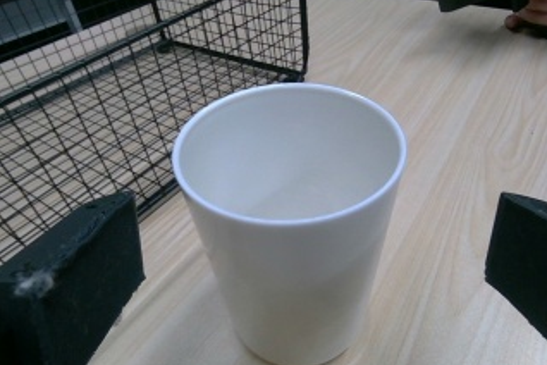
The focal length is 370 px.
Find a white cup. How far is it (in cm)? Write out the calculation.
Pixel: (289, 157)
Endpoints: (241, 338), (308, 84)
Span in pixels = √((308 - 241)² + (338 - 84)²) = 263 px
Real span ≈ 10.9 cm
Distance = focal length · real span / span in pixels = 370 · 10.9 / 263 = 15.3 cm
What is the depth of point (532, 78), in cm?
33.7
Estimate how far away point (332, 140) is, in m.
0.151
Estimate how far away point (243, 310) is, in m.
0.137
